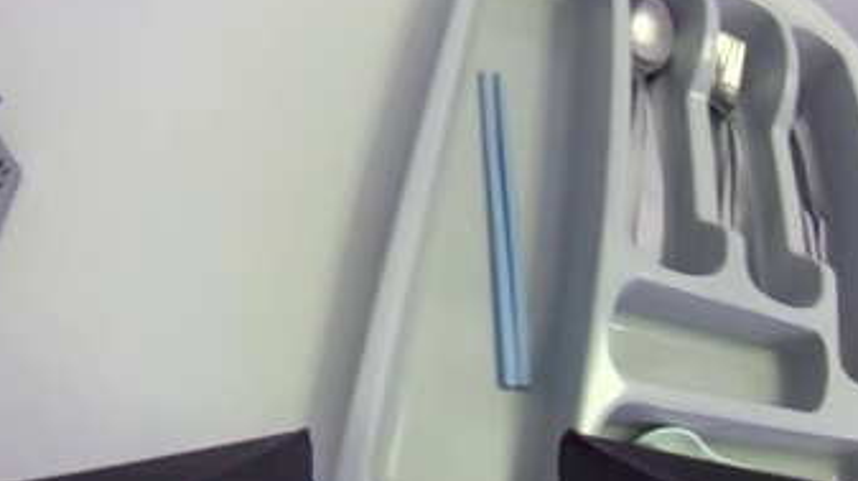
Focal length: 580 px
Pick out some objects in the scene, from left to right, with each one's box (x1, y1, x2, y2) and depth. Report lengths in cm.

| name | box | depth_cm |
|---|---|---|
| blue chopstick | [476, 71, 532, 389] | 26.1 |
| metal spoon | [710, 31, 746, 229] | 34.1 |

